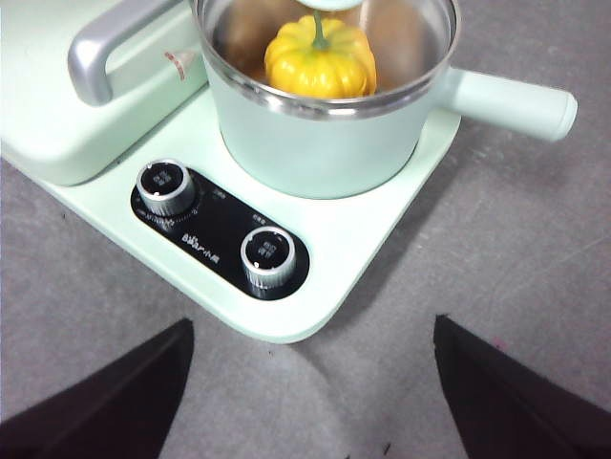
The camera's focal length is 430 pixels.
- What's the 3D distance point (311, 352) to point (333, 393) (mm)?
- About 31 mm.
- Distance between point (580, 404) and point (529, 273) please
(Unit: mm)
- About 289 mm.
- In this image, is point (597, 215) over 650 mm away from the camera? (yes/no)
- No.
- How far is point (191, 132) from me, looking through this camera (mm)?
- About 323 mm.
- Check: point (519, 124) nearer than 400 mm to camera? (yes/no)
- Yes.
